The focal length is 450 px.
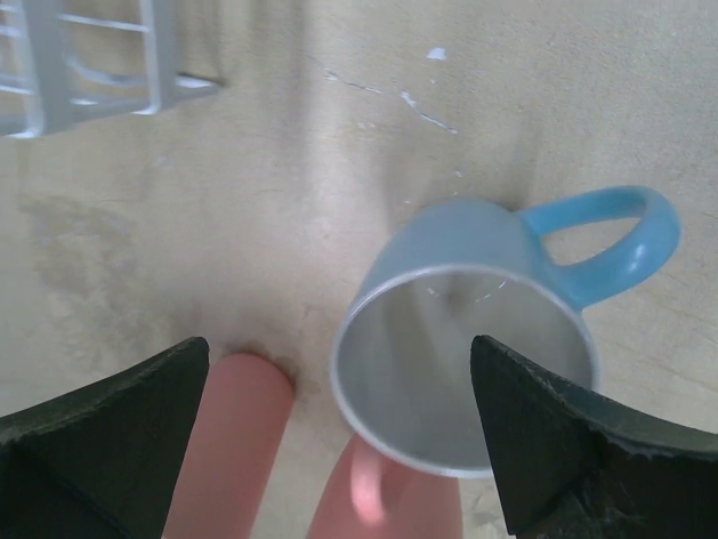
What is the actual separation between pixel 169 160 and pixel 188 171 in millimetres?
12

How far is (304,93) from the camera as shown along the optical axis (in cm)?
21.1

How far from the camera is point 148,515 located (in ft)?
0.350

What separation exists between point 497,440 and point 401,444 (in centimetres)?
4.8

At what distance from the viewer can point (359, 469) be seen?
195mm

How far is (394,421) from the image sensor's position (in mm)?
163

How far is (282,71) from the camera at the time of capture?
0.209 metres

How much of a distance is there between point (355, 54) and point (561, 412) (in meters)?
0.174

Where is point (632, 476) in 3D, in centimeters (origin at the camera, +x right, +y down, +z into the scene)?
(3.8, 2.9, 6.1)

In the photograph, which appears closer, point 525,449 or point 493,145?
point 525,449

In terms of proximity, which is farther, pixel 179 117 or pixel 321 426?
pixel 321 426

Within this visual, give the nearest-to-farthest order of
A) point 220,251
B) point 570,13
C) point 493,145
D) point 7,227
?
point 570,13, point 493,145, point 220,251, point 7,227

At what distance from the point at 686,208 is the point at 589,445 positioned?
17.5 cm

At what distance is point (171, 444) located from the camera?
120mm

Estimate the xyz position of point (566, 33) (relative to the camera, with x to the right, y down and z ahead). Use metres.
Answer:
(0.084, -0.096, 0.178)

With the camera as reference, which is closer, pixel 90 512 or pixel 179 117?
pixel 90 512

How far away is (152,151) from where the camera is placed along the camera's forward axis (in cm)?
24.3

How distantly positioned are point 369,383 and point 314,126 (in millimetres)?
127

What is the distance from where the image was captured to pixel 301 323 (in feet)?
0.896

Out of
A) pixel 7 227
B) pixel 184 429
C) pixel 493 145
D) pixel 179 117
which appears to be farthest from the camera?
pixel 7 227

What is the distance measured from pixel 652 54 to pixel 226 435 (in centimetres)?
26.0

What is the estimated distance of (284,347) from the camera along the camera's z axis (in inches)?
11.22

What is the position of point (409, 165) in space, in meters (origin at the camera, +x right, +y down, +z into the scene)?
(0.024, -0.051, 0.216)
